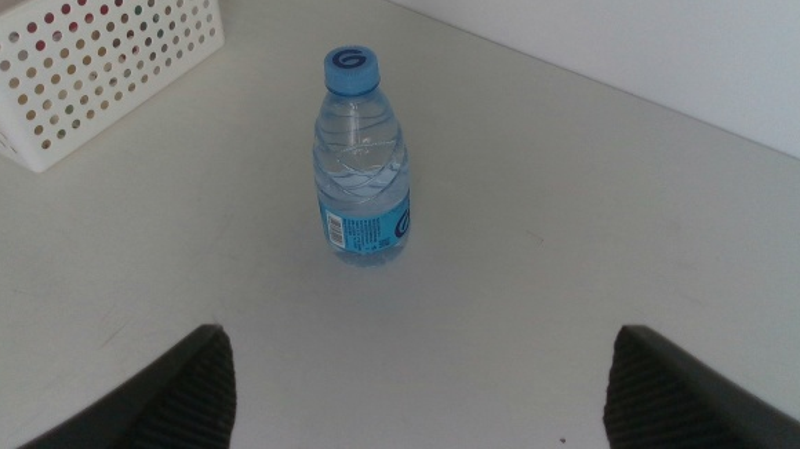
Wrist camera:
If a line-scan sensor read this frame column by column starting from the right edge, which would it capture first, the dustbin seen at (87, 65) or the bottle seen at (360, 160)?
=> the bottle
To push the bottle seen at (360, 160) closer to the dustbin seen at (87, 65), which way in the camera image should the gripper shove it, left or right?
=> left
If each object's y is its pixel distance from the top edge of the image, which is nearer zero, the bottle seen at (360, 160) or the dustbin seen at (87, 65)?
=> the dustbin
